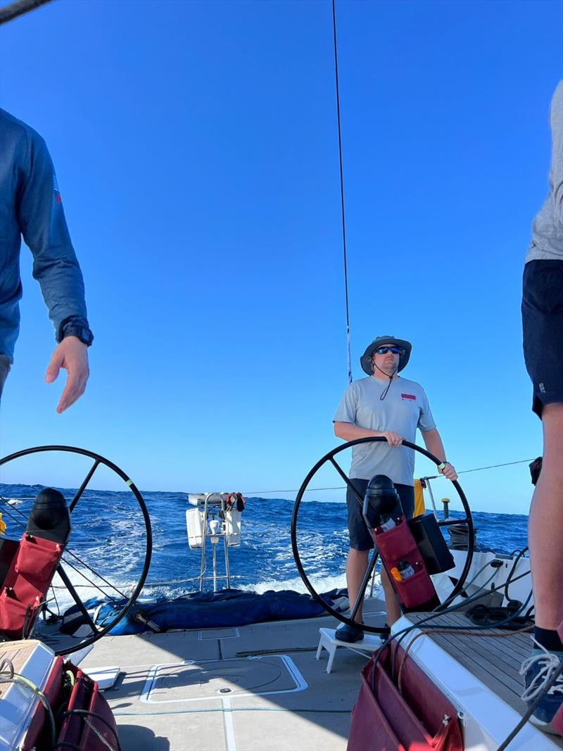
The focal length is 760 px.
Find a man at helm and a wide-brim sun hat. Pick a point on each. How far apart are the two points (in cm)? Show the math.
Man at helm: pixel (378, 457), depth ≈ 440.5 cm
Wide-brim sun hat: pixel (381, 343), depth ≈ 470.2 cm
Difference across the image ≈ 67.9 cm
Depth difference = 470.2 − 440.5 = 29.7 cm
Total distance = √(difference across the image² + depth difference²) = √(67.9² + 29.7²) = 74.1 cm
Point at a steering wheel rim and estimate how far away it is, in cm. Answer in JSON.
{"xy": [348, 483], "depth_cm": 419.4}
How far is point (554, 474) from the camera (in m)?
2.558
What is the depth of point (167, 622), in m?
5.584
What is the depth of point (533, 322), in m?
2.689
